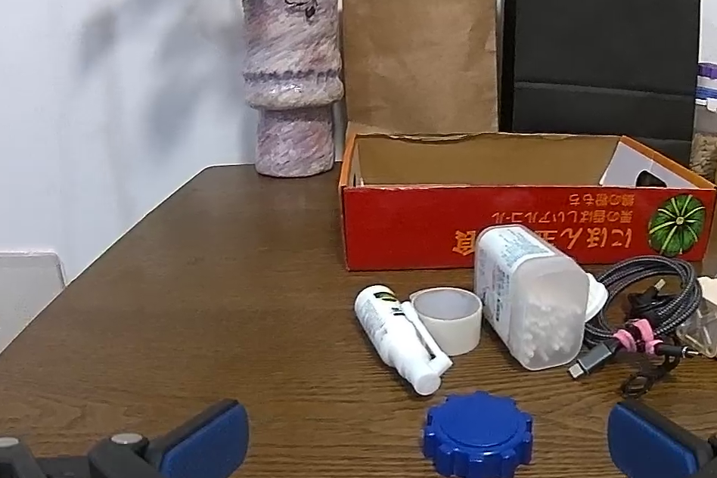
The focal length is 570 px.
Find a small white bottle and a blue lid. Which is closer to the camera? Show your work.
Small white bottle: at (531, 287), depth ~ 31.3 cm
Blue lid: at (476, 438), depth ~ 25.2 cm
Depths: 25.2 < 31.3
Closer: blue lid
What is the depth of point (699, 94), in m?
0.69
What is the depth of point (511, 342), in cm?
32.9
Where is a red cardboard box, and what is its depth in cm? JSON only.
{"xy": [417, 199], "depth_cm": 43.2}
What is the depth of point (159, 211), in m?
0.61
